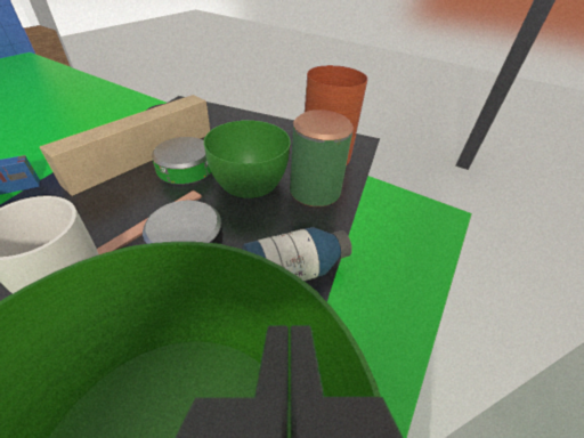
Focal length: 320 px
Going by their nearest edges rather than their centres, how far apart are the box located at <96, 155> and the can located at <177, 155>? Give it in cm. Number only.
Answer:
1.6
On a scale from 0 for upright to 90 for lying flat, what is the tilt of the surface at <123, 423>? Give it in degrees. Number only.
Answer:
90
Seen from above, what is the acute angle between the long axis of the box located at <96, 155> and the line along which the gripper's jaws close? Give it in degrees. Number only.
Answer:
50
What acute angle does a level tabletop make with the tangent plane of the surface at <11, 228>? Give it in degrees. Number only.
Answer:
89
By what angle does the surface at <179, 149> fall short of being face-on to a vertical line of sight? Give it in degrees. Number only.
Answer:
0
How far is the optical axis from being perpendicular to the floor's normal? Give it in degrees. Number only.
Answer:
43
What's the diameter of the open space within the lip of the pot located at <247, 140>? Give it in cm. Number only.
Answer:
11.3
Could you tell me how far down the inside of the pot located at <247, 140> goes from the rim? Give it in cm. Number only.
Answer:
6.6
